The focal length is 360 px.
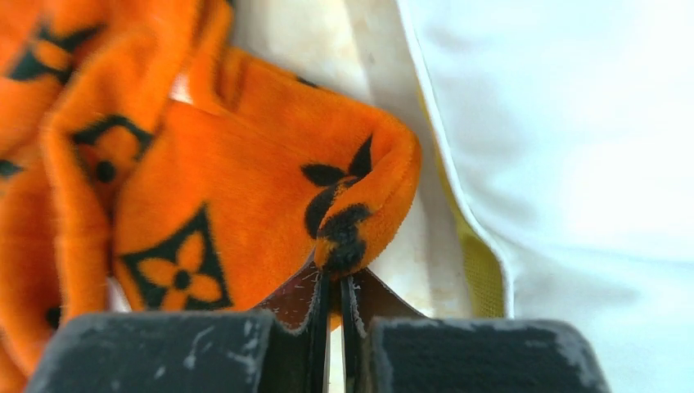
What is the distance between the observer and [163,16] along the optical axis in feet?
0.53

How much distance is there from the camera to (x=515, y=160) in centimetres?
14.5

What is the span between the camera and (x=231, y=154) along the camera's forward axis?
0.550 ft

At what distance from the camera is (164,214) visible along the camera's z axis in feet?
0.57

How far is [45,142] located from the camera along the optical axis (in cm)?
16.3

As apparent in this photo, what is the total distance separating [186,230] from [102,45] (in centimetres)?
9.9

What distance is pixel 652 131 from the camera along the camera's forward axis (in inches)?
5.63

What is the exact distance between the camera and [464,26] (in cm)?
14.9

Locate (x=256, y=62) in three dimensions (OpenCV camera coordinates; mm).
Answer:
(-43, -65, 167)

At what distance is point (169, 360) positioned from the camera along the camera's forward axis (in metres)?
0.03

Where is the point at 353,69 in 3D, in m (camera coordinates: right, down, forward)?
(0.003, -0.062, 0.168)

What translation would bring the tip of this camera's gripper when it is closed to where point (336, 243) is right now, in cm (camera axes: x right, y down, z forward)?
(0.1, -0.7, -4.4)

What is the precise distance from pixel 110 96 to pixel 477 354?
0.20 metres

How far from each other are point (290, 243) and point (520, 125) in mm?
110

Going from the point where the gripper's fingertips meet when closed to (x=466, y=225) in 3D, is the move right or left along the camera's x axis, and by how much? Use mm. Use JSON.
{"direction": "right", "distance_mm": 55}

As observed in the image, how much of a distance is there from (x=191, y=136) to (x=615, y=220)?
7.58 inches

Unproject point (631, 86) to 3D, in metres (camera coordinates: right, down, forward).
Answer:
(0.115, -0.046, 0.142)

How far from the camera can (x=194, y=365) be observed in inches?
1.20

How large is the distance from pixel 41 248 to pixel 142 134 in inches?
2.94

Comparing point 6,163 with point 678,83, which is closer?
point 678,83

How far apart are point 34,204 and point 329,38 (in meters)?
0.17

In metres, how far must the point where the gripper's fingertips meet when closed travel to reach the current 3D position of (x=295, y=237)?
0.02

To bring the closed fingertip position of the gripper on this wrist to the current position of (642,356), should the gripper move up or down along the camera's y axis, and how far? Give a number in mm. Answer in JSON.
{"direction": "down", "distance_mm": 47}
